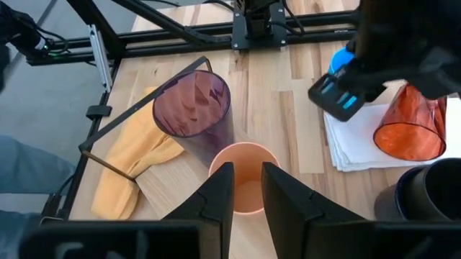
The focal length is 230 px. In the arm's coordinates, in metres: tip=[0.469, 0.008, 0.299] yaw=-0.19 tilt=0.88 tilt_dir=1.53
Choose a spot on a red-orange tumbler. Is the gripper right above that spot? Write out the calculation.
Red-orange tumbler: pixel (408, 137)
Going straight down, the gripper lands at: (267, 234)
Offset right in the image ≈ 0.230 m
Offset up in the image ≈ 0.132 m
Image right, in the arm's axes = (cos(yaw), sin(yaw)) = (cos(-0.19), sin(-0.19)) = (0.982, -0.189)
Image up, in the arm's axes = (-sin(yaw), cos(yaw)) = (0.189, 0.982)
Move = offset right · image right + offset up · image up = 0.230 · (0.982, -0.189) + 0.132 · (0.189, 0.982) = (0.251, 0.086) m
Target = tip + move = (0.469, 0.008) + (0.251, 0.086) = (0.720, 0.094) m
Length of the move = √(0.251² + 0.086²) = 0.265 m
Lined up (within 0.02 m)? 0.265 ≥ 0.02, so no
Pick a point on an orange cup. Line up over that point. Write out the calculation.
Orange cup: pixel (247, 154)
Going straight down, the gripper lands at: (267, 234)
Offset right in the image ≈ -0.014 m
Offset up in the image ≈ 0.075 m
Image right, in the arm's axes = (cos(yaw), sin(yaw)) = (cos(-0.19), sin(-0.19)) = (0.982, -0.189)
Image up, in the arm's axes = (-sin(yaw), cos(yaw)) = (0.189, 0.982)
Move = offset right · image right + offset up · image up = -0.014 · (0.982, -0.189) + 0.075 · (0.189, 0.982) = (0.000, 0.076) m
Target = tip + move = (0.469, 0.008) + (0.000, 0.076) = (0.469, 0.084) m
Length of the move = √(0.000² + 0.076²) = 0.076 m
Lined up already (within 0.02 m)? 0.076 ≥ 0.02, so no
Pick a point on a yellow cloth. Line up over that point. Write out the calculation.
Yellow cloth: pixel (142, 148)
Going straight down, the gripper lands at: (267, 234)
Offset right in the image ≈ -0.219 m
Offset up in the image ≈ 0.147 m
Image right, in the arm's axes = (cos(yaw), sin(yaw)) = (cos(-0.19), sin(-0.19)) = (0.982, -0.189)
Image up, in the arm's axes = (-sin(yaw), cos(yaw)) = (0.189, 0.982)
Move = offset right · image right + offset up · image up = -0.219 · (0.982, -0.189) + 0.147 · (0.189, 0.982) = (-0.187, 0.186) m
Target = tip + move = (0.469, 0.008) + (-0.187, 0.186) = (0.282, 0.194) m
Length of the move = √((-0.187)² + 0.186²) = 0.264 m
Lined up already (within 0.02 m)? 0.264 ≥ 0.02, so no
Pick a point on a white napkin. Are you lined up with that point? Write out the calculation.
White napkin: pixel (356, 154)
Going straight down, the gripper lands at: (267, 234)
Offset right in the image ≈ 0.161 m
Offset up in the image ≈ 0.124 m
Image right, in the arm's axes = (cos(yaw), sin(yaw)) = (cos(-0.19), sin(-0.19)) = (0.982, -0.189)
Image up, in the arm's axes = (-sin(yaw), cos(yaw)) = (0.189, 0.982)
Move = offset right · image right + offset up · image up = 0.161 · (0.982, -0.189) + 0.124 · (0.189, 0.982) = (0.182, 0.091) m
Target = tip + move = (0.469, 0.008) + (0.182, 0.091) = (0.651, 0.099) m
Length of the move = √(0.182² + 0.091²) = 0.203 m
Lined up (within 0.02 m)? 0.203 ≥ 0.02, so no
